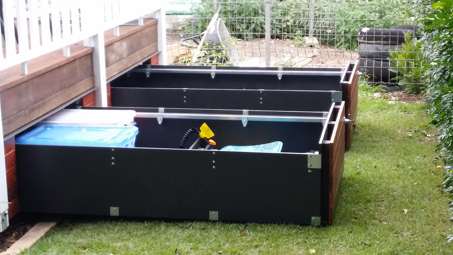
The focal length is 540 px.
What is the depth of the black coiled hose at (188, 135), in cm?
391.0
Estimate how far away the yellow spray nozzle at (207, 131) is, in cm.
400.8
